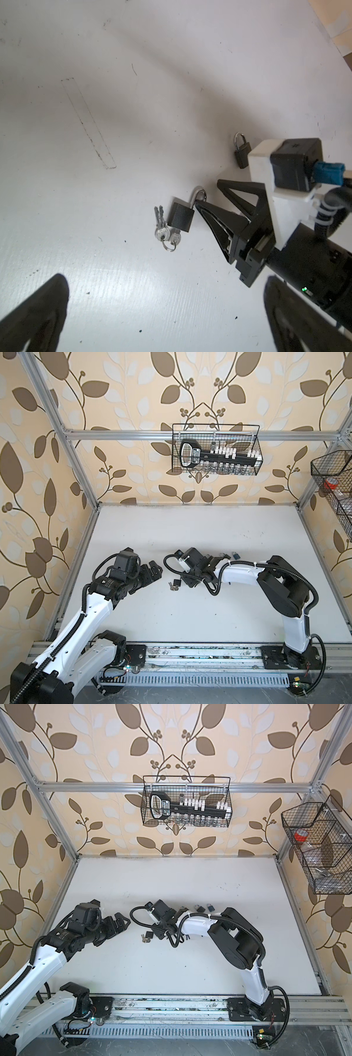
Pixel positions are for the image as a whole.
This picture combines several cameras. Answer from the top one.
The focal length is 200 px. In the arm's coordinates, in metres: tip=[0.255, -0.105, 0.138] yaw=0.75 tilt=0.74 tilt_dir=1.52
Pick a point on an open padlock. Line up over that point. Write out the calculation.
Open padlock: at (181, 217)
Spot straight below the gripper: (96, 231)
Offset right in the image: about 0.102 m
Offset up in the image: about 0.004 m
Image right, in the arm's axes = (cos(yaw), sin(yaw)) = (cos(0.75), sin(0.75)) = (0.732, 0.682)
Image up, in the arm's axes = (-sin(yaw), cos(yaw)) = (-0.682, 0.732)
Move = offset right * image right + offset up * image up = 0.102 * (0.732, 0.682) + 0.004 * (-0.682, 0.732) = (0.072, 0.072) m
New position = tip + move = (0.255, -0.105) + (0.072, 0.072) = (0.327, -0.033) m
Length of the move = sqrt(0.072^2 + 0.072^2) = 0.102 m
Lined up already (within 0.02 m)? 0.102 >= 0.02, so no
